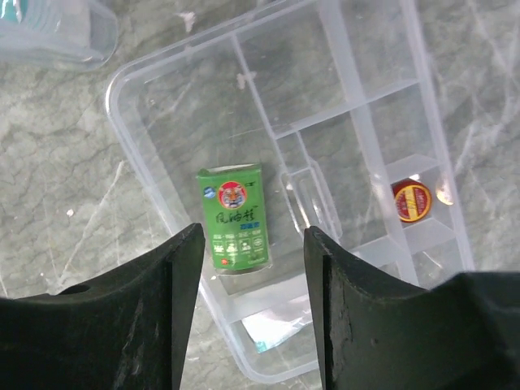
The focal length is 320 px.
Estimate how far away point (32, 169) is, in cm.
18.4
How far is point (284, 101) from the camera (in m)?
0.182
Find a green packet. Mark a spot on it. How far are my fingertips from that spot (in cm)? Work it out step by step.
Where the fingertips would meet: at (259, 228), depth ≈ 14.9 cm
Green packet: at (231, 190), depth ≈ 17.0 cm
Ahead = object depth - fingertip depth = 17.0 - 14.9 = 2.1 cm
Right of the fingertips ≈ -1.5 cm
Down from the fingertips ≈ -1.8 cm
Distance = √(ahead² + right² + down²) = √(2.1² + (-1.5)² + (-1.8)²) = 3.1 cm
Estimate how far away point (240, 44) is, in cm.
17.2
